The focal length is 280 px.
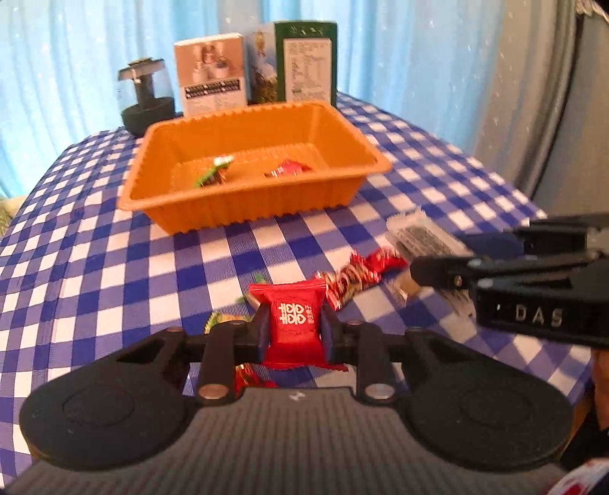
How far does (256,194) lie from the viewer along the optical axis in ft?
0.871

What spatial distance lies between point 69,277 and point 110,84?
29.82 inches

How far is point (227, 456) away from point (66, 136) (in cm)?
113.7

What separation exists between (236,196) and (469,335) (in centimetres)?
24.3

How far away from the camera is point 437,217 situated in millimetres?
308

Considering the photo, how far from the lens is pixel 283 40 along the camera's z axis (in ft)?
1.301

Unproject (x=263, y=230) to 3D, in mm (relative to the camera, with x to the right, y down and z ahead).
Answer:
(-34, -11, 291)

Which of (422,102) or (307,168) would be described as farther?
(422,102)

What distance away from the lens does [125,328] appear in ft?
0.662

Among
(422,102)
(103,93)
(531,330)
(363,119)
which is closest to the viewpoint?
(531,330)

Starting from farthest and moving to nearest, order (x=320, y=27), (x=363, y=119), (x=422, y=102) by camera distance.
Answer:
(x=422, y=102) > (x=363, y=119) > (x=320, y=27)

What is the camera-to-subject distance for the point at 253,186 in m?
0.244

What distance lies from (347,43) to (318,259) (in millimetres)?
720

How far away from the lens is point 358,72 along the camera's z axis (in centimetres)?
78.3

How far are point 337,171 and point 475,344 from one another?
200 millimetres

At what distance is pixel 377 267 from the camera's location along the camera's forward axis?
0.781ft

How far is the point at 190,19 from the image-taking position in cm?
61.2

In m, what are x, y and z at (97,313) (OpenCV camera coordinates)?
(-0.183, 0.067, 0.208)

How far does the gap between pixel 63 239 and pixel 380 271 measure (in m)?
0.381

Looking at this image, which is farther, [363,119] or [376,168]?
[363,119]

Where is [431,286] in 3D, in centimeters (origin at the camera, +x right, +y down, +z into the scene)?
(7.9, 2.6, 15.2)

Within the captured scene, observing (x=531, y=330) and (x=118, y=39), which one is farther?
(x=118, y=39)

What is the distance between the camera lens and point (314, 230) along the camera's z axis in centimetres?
29.3
